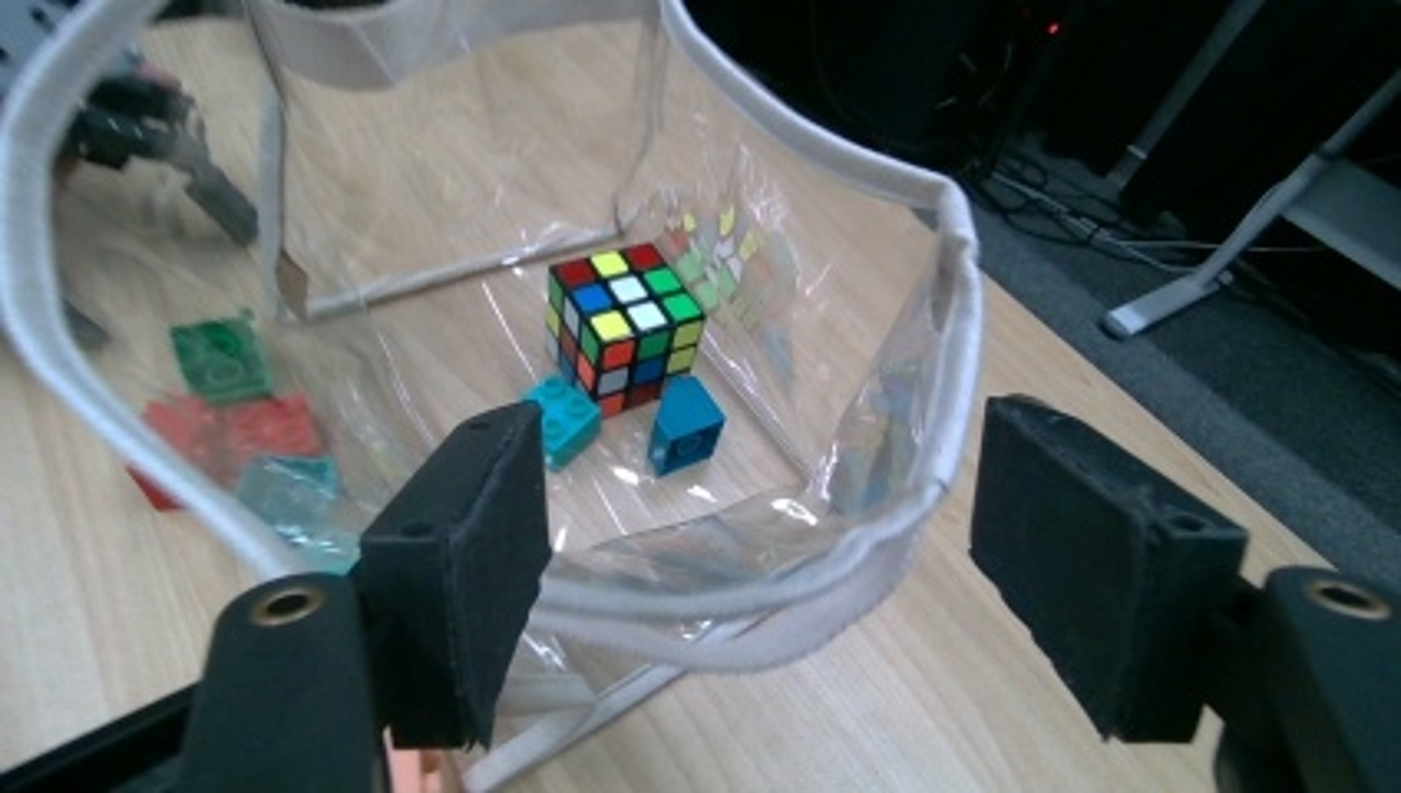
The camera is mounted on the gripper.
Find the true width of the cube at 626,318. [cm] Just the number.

7.5

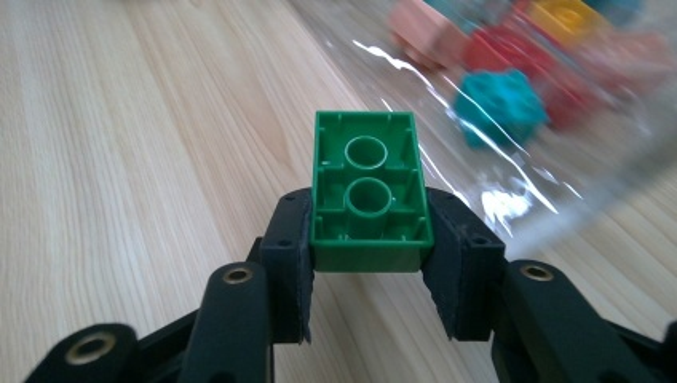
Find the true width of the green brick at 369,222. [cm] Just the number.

2.8

